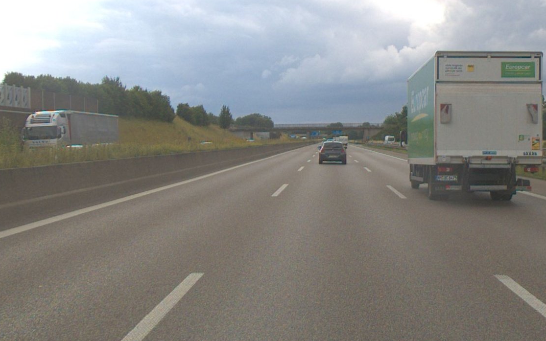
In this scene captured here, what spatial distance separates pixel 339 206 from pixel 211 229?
497cm

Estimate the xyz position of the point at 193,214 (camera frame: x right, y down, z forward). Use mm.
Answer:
(-1612, 841, 16444)

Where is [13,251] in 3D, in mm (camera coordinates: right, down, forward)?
(-3489, 1034, 11121)

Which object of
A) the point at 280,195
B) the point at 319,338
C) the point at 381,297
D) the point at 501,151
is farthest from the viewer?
the point at 280,195

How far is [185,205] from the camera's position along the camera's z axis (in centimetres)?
1851

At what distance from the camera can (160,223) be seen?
1459cm

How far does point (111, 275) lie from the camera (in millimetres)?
9161

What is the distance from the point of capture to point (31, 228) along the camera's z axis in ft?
45.5

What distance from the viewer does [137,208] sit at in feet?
58.6

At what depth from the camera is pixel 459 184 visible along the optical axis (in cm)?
1896

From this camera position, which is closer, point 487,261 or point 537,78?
point 487,261

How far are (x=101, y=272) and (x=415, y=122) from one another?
14979 millimetres

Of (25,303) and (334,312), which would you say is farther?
(25,303)

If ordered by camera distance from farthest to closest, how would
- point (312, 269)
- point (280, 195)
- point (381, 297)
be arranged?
point (280, 195)
point (312, 269)
point (381, 297)

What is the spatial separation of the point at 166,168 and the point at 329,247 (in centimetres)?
1827

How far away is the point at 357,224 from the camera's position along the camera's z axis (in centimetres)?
1416

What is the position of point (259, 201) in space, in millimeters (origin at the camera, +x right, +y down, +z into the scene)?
(-311, 710, 19306)

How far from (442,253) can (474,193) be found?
7226mm

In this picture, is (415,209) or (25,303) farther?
(415,209)

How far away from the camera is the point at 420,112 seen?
820 inches

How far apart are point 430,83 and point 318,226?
6.74 metres

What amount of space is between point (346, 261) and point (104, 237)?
430 cm

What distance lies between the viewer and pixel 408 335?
6.17 meters
